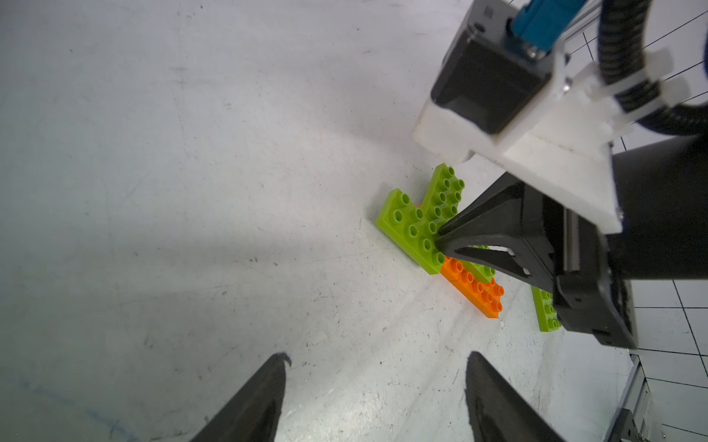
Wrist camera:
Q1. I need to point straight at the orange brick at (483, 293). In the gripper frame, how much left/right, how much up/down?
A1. right 4.4 inches and down 2.8 inches

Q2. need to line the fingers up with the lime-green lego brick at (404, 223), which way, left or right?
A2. right

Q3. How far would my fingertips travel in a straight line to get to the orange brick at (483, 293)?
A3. roughly 6.9 inches

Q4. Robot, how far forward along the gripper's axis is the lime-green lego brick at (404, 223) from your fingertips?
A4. roughly 3.9 inches

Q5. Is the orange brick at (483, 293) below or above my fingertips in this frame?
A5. above

